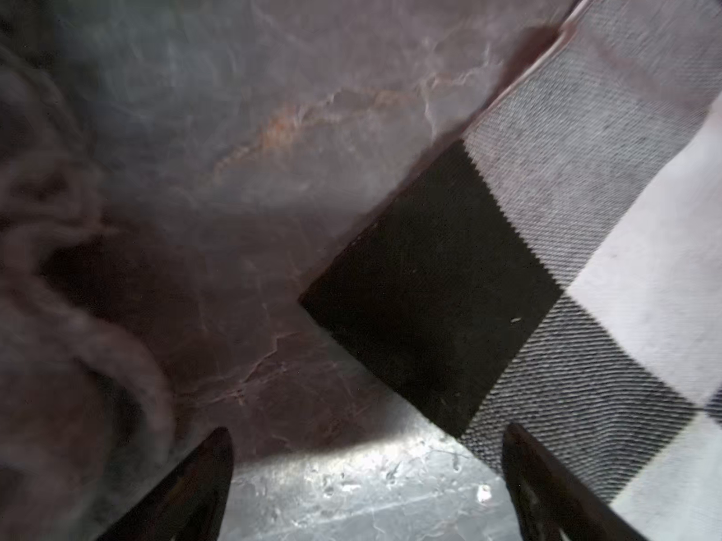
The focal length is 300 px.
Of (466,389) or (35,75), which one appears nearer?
(35,75)

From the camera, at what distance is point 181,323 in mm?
110

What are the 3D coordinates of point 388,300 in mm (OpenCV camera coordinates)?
(11, 11, 121)

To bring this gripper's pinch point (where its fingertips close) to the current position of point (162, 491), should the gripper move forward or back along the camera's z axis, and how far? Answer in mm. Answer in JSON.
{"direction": "back", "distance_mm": 25}

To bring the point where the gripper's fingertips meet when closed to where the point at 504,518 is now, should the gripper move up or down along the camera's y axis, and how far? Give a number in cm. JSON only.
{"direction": "down", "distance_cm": 5.1}

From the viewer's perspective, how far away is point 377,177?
12.2 centimetres

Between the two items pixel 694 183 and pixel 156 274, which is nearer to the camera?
pixel 156 274

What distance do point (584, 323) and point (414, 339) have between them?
0.258ft

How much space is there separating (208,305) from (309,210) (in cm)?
4.9

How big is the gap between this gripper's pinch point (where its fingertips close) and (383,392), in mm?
28

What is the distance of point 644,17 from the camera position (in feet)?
0.454

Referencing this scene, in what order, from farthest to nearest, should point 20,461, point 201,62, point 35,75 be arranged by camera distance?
point 201,62 > point 35,75 > point 20,461

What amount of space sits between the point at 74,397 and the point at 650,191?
21.8 centimetres

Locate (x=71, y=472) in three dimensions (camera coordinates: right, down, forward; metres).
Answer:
(-0.066, 0.043, 0.071)

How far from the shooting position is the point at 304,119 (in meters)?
0.118

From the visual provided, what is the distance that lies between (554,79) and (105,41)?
0.577 ft

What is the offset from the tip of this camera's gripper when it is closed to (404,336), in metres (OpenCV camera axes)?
(0.015, -0.025, 0.026)

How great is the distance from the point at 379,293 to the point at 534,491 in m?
0.073

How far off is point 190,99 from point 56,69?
0.041 metres

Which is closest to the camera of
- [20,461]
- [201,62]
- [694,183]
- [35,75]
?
[20,461]

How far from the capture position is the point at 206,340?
0.367 feet

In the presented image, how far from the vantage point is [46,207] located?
0.082 metres

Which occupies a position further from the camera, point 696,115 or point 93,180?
point 696,115

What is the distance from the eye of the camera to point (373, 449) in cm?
12.1

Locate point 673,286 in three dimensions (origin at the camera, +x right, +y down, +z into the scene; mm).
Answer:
(146, 7, 138)

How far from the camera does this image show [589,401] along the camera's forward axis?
0.439 feet

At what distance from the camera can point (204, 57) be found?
112 millimetres
